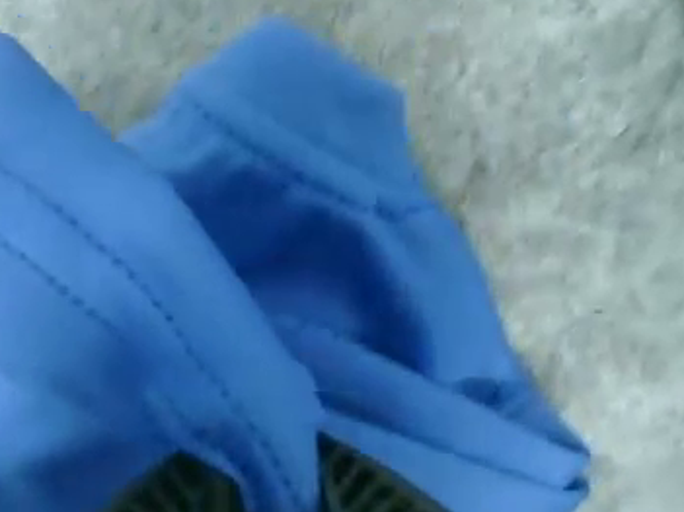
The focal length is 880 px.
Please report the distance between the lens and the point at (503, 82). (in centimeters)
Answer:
16.2 centimeters from the camera.
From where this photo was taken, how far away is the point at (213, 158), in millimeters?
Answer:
I'd say 136 millimeters.
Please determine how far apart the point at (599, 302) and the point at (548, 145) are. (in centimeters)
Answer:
Just about 3.1 centimeters.
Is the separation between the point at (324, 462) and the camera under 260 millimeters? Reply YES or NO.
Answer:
YES.
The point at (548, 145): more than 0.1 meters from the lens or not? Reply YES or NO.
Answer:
YES.
